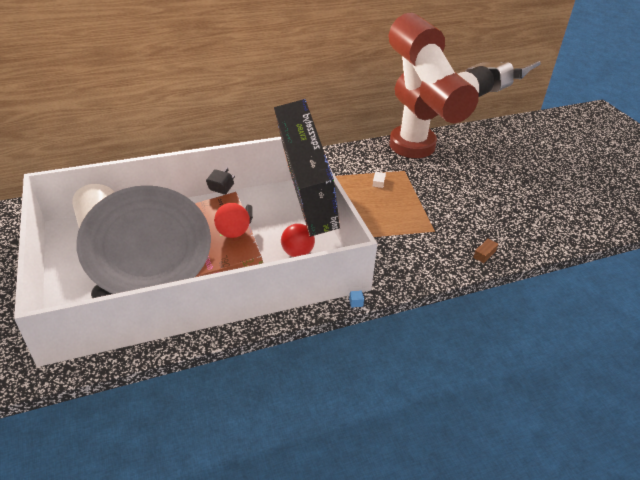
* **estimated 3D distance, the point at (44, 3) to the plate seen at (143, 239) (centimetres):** 64.6
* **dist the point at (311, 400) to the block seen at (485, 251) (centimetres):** 79.9
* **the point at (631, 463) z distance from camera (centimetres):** 160.9
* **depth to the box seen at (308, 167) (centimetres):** 102.0
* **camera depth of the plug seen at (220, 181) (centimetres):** 117.2
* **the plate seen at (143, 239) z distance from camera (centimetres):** 106.4
